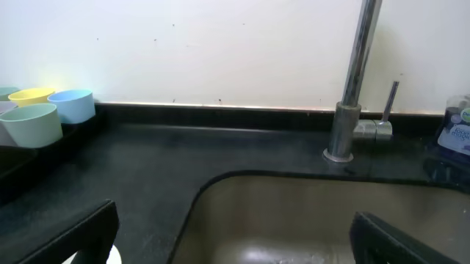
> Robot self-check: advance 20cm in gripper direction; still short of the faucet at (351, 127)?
yes
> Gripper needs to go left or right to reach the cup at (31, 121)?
The cup at (31, 121)? left.
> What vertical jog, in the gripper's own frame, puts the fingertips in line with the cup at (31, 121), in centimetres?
Move 7.9cm down.
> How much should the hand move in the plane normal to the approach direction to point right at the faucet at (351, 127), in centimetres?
Go 17.8cm right and 9.2cm down.
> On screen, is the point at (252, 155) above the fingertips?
Yes.
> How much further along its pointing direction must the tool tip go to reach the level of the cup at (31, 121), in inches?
Around 10.1in forward.
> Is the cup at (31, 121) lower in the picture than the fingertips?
No.
